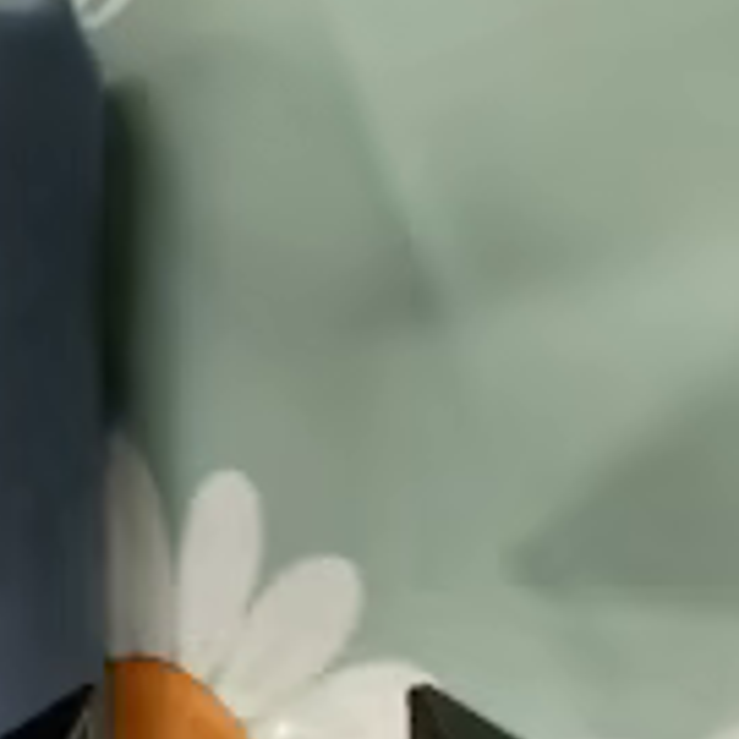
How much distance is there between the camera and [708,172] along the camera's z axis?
0.463 feet

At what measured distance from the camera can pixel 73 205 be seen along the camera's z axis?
0.595 feet

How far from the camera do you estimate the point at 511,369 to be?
0.530 ft

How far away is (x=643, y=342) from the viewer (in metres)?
0.15

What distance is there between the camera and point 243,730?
8.42 inches

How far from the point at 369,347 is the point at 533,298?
25 mm

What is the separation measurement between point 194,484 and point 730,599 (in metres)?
0.08

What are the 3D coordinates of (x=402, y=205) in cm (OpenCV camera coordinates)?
(0.4, -2.1, 16.2)

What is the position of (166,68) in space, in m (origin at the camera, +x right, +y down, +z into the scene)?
(-0.028, -0.041, 0.173)

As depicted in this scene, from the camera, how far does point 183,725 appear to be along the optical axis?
22.2cm

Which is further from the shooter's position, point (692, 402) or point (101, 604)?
point (101, 604)

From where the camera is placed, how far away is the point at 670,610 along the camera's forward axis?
6.37 inches

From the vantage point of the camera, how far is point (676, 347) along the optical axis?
0.15 m

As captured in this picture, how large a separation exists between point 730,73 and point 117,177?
8.8cm

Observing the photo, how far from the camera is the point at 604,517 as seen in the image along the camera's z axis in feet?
0.53

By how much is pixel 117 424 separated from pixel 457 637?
6.5 cm

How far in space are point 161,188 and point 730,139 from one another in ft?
0.26

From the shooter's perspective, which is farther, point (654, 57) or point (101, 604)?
point (101, 604)

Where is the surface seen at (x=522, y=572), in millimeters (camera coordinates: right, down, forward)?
(21, 28, 171)

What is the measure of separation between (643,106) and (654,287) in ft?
0.07
